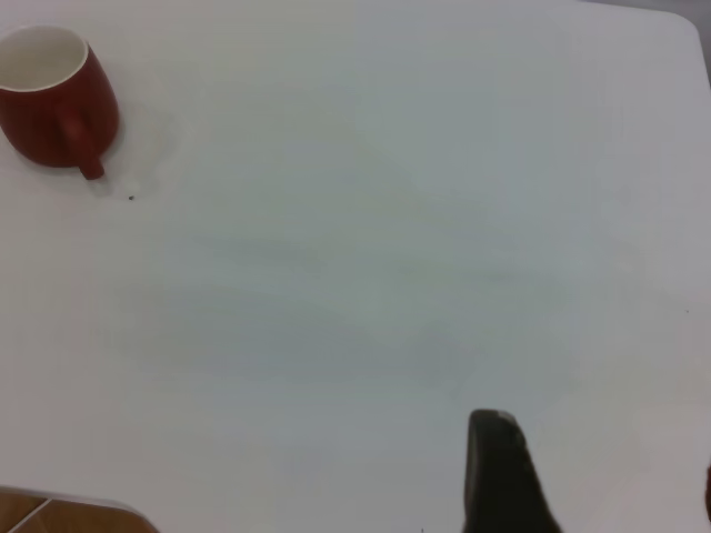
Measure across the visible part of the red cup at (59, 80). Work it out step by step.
Actual span ~ 10.7 cm
Edge pixels: (59, 28), (59, 166)
Apparent span = 166 - 28 = 138 px
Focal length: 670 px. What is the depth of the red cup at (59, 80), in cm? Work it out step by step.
Depth = focal length * actual span / apparent span = 670 * 10.7 / 138 = 51.9 cm
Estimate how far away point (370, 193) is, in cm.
56.5
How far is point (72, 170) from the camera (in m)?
0.569
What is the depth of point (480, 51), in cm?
65.2
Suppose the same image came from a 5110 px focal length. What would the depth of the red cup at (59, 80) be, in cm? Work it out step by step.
Depth = focal length * actual span / apparent span = 5110 * 10.7 / 138 = 396.2 cm
